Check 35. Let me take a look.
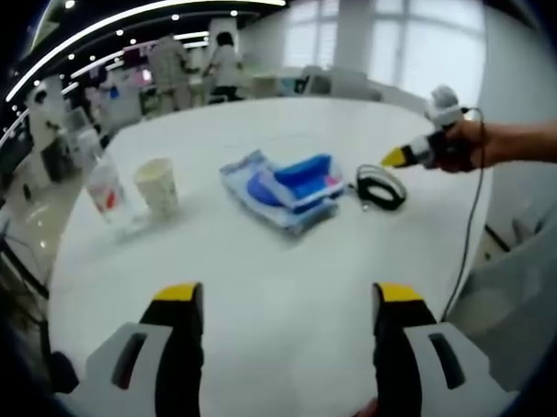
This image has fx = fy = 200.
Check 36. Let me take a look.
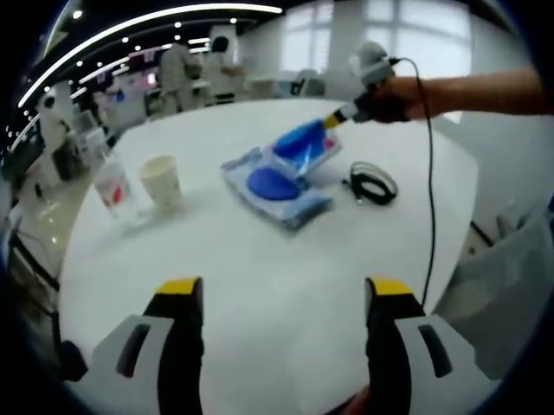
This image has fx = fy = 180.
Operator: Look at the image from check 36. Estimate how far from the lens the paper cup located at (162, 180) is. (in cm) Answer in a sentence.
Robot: Looking through the camera, the paper cup located at (162, 180) is about 23.4 cm away.
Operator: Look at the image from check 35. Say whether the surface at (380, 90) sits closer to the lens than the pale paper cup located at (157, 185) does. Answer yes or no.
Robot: no
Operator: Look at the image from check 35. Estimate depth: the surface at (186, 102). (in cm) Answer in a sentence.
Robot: From the lens, the surface at (186, 102) is about 215.4 cm away.
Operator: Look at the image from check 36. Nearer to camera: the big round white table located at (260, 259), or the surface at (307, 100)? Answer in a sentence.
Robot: Of the big round white table located at (260, 259) and the surface at (307, 100), the one in front from the camera's view is the big round white table located at (260, 259).
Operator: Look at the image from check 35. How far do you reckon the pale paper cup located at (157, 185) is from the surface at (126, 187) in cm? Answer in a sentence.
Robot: The pale paper cup located at (157, 185) and the surface at (126, 187) are 20.1 cm apart.
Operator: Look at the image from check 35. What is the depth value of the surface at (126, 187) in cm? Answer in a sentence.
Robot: The z-distance from the camera to the surface at (126, 187) is 34.4 cm.
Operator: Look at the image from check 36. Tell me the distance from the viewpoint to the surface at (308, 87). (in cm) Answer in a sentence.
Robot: Relative to the camera, the surface at (308, 87) sits at a depth of 198.1 cm.
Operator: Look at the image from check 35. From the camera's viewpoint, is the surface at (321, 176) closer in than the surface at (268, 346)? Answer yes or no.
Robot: no
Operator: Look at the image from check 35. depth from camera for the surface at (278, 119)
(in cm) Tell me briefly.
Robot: The depth of the surface at (278, 119) is 69.2 cm.
